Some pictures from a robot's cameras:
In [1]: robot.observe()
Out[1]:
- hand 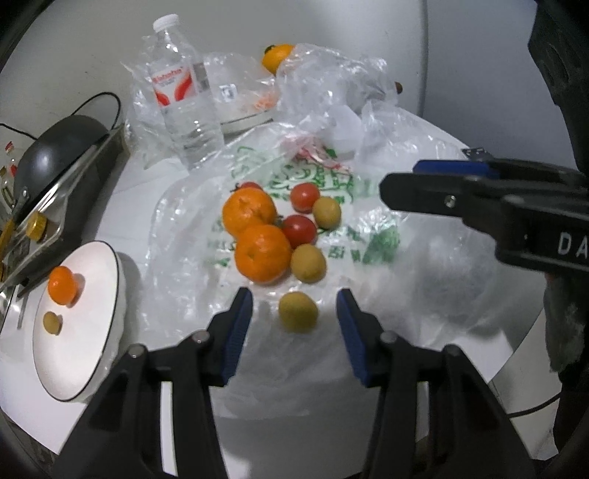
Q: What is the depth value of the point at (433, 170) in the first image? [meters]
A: 0.118 meters.
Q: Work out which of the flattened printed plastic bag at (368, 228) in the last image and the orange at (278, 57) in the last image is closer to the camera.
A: The flattened printed plastic bag.
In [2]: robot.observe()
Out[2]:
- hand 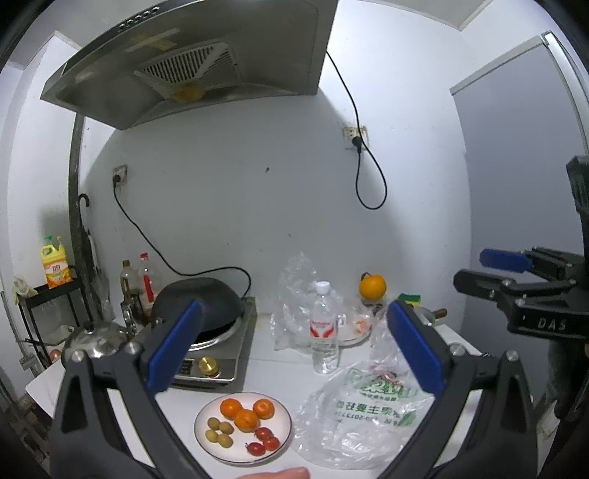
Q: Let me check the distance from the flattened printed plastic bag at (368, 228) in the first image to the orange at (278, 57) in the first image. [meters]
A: 0.449 meters.
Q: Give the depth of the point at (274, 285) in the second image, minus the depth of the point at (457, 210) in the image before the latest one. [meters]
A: 0.747 meters.
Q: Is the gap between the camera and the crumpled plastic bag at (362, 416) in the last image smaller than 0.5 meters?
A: Yes.
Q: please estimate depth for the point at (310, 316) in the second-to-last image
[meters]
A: 0.129 meters.
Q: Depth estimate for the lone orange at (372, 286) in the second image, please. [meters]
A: 0.705 meters.
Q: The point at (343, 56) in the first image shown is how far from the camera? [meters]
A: 0.189 meters.
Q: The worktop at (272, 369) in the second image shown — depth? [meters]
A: 0.501 meters.
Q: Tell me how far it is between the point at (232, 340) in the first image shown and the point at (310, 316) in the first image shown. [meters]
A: 0.060 meters.
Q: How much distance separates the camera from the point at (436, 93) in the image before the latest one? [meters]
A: 0.401 meters.
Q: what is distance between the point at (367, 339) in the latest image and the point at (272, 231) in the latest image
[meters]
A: 0.481 meters.
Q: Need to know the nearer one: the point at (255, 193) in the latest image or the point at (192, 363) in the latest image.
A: The point at (192, 363) in the latest image.
